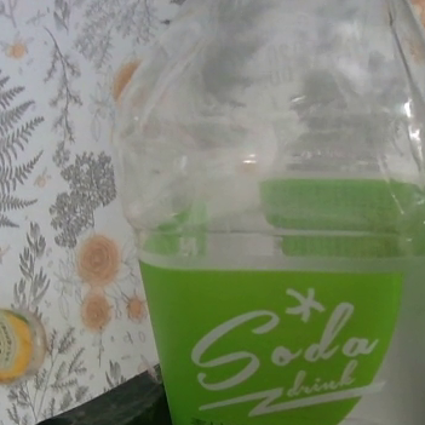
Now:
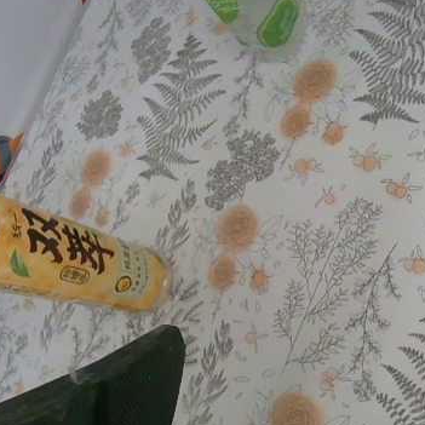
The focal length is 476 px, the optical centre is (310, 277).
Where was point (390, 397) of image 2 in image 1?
hidden
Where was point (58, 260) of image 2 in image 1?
out of view
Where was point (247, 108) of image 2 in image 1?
[72, 131]
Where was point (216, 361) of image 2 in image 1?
hidden
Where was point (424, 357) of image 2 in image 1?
hidden
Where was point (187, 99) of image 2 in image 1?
[3, 137]
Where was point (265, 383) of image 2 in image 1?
hidden
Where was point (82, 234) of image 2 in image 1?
out of view
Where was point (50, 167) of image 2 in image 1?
out of view
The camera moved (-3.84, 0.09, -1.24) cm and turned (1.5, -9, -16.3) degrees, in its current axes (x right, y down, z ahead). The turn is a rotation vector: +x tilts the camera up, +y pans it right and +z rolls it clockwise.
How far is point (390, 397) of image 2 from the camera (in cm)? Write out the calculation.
Match in image 1: hidden, so can't triangulate
Estimated depth ≈ 34.8 cm
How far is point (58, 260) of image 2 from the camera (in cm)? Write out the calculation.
Match in image 1: out of view, so can't triangulate
Estimated depth ≈ 32.1 cm
